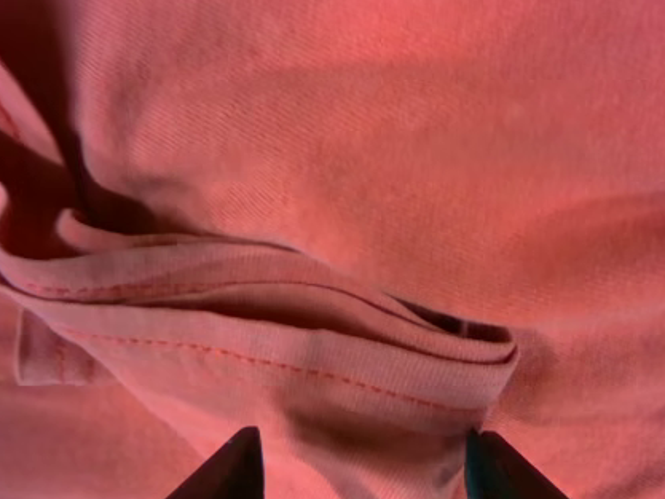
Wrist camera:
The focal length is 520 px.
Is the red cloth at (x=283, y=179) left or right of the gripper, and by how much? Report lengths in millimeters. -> Around 17 mm left.
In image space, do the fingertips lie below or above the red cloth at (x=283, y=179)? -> In the 2D image, the fingertips are below the red cloth at (x=283, y=179).
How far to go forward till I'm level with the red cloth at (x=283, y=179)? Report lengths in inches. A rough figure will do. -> 1 in more.
